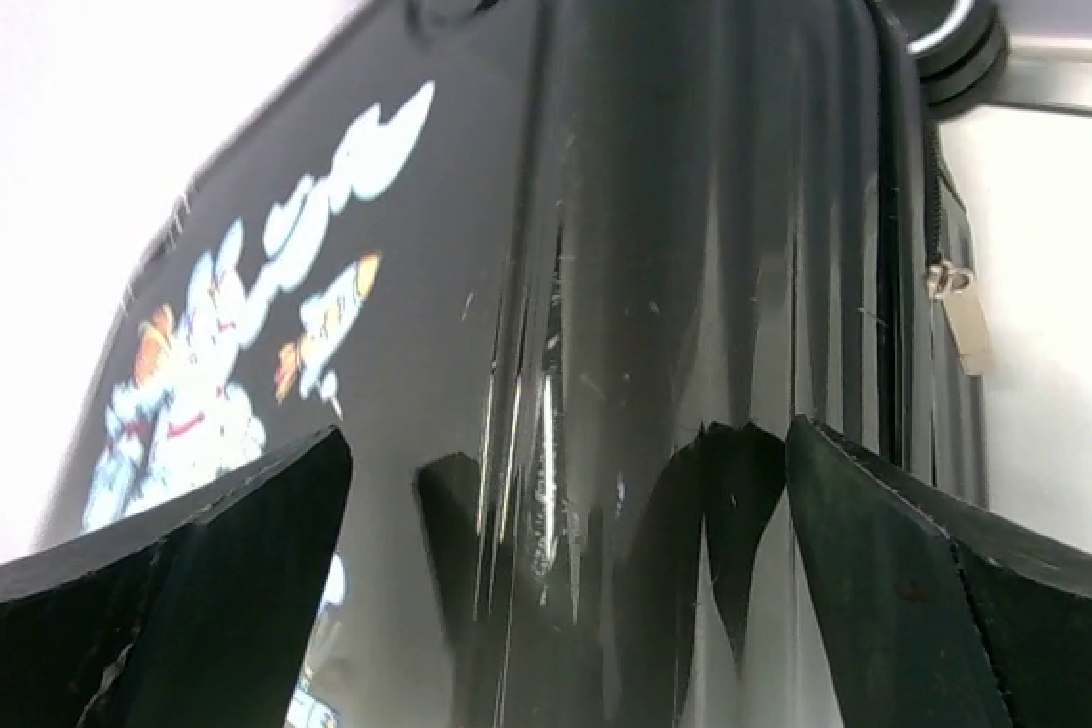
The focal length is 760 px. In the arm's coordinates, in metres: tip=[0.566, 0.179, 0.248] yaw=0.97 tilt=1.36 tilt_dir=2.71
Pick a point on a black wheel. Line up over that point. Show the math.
Black wheel: at (945, 10)
Going straight down, the gripper lands at: (571, 439)
Gap right in the picture: about 0.066 m
Gap up in the picture: about 0.204 m
Picture right, in the arm's axes = (cos(yaw), sin(yaw)) = (cos(0.97), sin(0.97)) = (0.565, 0.825)
Picture up, in the arm's axes = (-sin(yaw), cos(yaw)) = (-0.825, 0.565)
Move = gap right * picture right + gap up * picture up = 0.066 * (0.565, 0.825) + 0.204 * (-0.825, 0.565) = (-0.131, 0.170) m
New position = tip + move = (0.566, 0.179) + (-0.131, 0.170) = (0.435, 0.349) m
Distance to move = sqrt((-0.131)^2 + 0.170^2) = 0.215 m
Lined up to begin with (within 0.02 m)? 0.215 >= 0.02, so no
